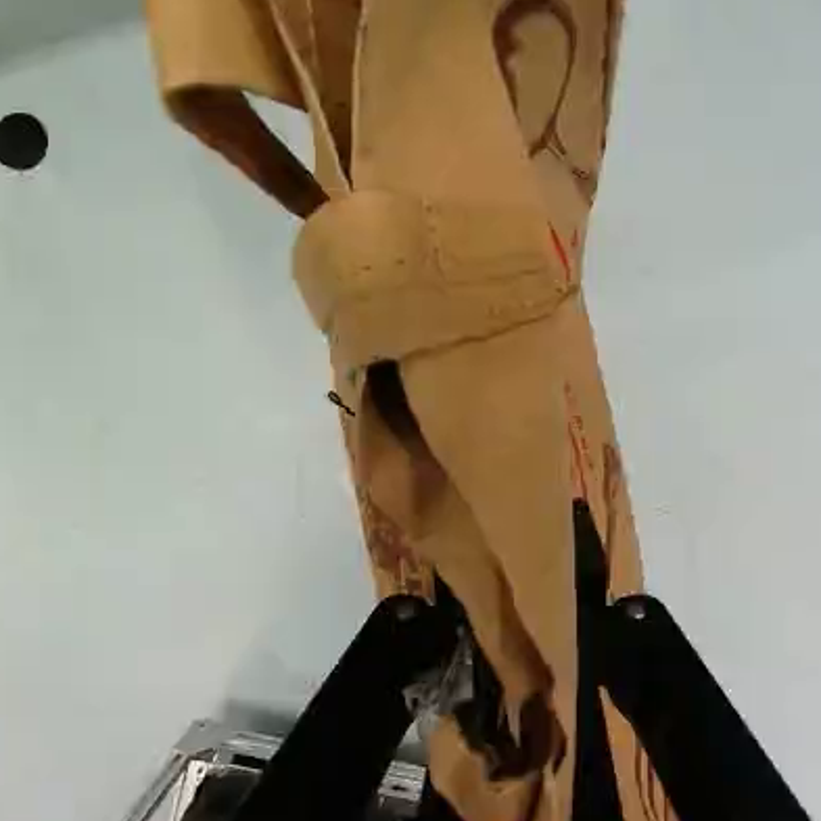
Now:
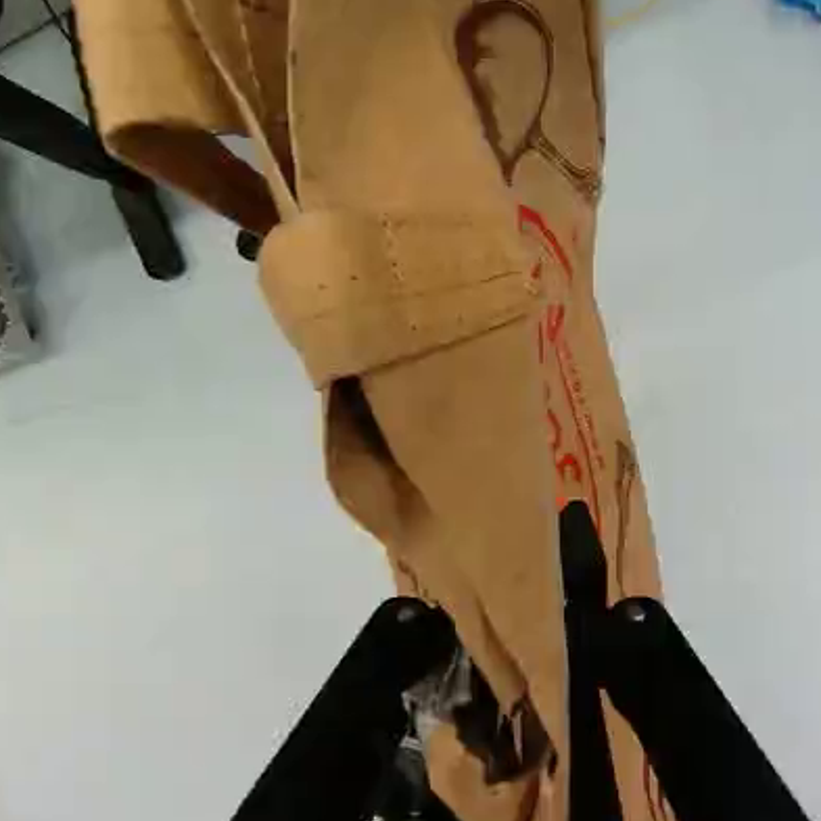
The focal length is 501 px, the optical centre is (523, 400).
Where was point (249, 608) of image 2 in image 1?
[5, 686]
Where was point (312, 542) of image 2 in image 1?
[100, 592]
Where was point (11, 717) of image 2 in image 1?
out of view
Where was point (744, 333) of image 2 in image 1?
[713, 324]
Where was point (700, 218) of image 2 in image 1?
[668, 170]
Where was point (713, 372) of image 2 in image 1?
[672, 373]
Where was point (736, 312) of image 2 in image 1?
[705, 297]
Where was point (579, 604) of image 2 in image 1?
on the gripper
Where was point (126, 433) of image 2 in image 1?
out of view
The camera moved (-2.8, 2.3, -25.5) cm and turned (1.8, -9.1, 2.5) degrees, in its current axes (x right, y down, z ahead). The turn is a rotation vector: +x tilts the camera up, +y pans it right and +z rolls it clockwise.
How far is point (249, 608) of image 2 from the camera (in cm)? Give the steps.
Same point in image 1: (5, 686)
Lens distortion: too large to triangulate
Depth by eye ≈ 101.5 cm
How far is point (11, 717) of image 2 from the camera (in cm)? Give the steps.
Same point in image 1: out of view, so can't triangulate
Depth by eye ≈ 104.4 cm
